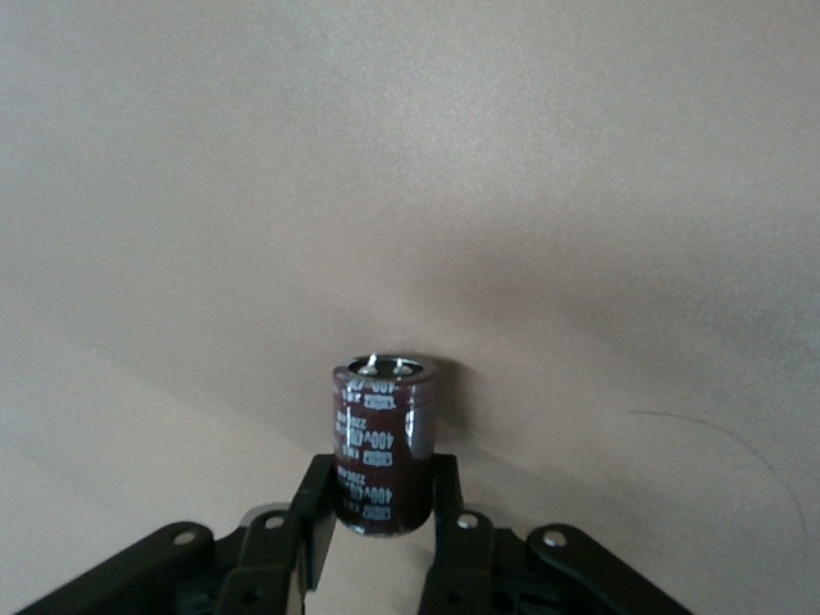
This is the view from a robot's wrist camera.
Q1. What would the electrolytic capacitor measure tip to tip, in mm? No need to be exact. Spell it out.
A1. fifty-three millimetres

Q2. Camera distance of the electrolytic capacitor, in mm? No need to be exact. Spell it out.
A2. one hundred thirty-six millimetres

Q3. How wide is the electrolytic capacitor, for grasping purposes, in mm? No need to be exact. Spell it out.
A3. twenty-nine millimetres

